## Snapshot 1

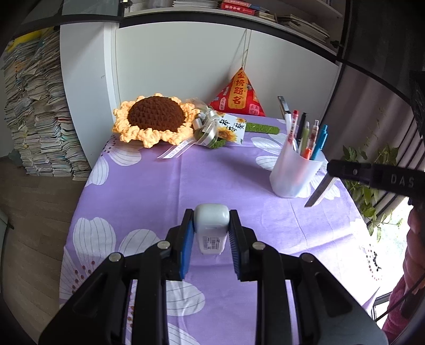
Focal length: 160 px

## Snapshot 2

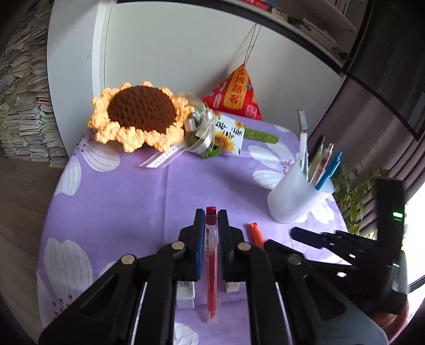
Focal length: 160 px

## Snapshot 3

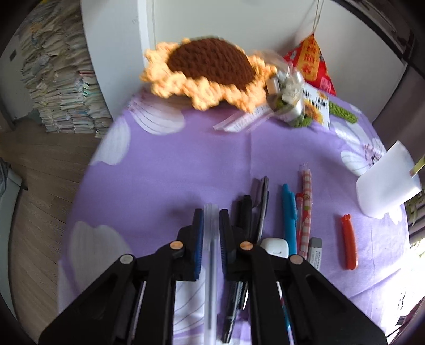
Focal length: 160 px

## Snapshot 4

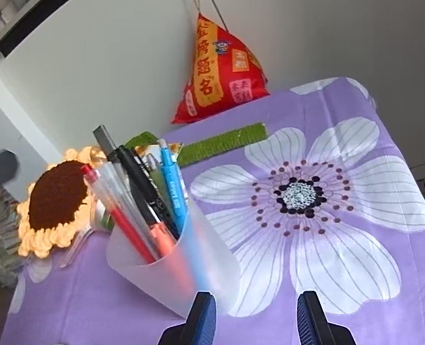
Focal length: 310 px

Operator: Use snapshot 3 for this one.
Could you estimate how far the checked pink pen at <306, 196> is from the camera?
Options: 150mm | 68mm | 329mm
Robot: 150mm
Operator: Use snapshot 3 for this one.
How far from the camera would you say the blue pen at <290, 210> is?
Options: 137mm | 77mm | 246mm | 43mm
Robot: 137mm
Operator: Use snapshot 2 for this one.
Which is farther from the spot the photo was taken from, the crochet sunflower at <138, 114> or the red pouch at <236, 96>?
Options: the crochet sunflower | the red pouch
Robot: the red pouch
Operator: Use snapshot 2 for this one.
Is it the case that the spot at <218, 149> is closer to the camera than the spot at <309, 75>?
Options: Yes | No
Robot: Yes
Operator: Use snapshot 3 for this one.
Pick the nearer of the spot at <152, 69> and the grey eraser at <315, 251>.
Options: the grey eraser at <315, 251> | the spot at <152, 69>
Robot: the grey eraser at <315, 251>
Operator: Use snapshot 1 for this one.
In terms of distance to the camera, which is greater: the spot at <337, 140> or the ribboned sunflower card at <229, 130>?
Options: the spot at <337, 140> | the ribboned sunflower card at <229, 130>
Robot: the spot at <337, 140>
